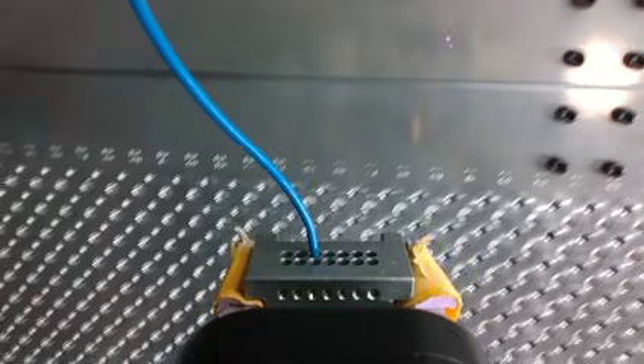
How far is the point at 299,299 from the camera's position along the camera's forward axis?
0.400 feet

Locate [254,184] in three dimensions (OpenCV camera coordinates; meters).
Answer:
(-0.046, -0.007, 0.302)

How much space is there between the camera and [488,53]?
0.254 m

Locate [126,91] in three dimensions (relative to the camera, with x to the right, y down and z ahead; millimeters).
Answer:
(-127, -67, 297)

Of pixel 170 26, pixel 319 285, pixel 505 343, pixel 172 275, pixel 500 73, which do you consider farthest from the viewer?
pixel 172 275

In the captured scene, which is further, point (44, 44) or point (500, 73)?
point (44, 44)

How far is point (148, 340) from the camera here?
360 mm

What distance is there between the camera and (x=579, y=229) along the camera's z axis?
27.6 centimetres

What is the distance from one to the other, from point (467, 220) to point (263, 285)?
0.645ft

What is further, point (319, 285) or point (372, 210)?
point (372, 210)

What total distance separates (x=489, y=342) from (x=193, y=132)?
242 mm

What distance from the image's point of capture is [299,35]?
0.268 meters

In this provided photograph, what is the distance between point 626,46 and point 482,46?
73 mm

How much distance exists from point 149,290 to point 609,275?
0.315 meters

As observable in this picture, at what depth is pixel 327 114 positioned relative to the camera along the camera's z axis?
280mm

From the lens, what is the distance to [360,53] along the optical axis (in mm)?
265

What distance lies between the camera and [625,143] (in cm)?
25.7

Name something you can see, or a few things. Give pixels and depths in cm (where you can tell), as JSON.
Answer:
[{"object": "grey connector", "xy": [330, 266], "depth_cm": 12.4}, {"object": "blue cable", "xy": [230, 125]}]
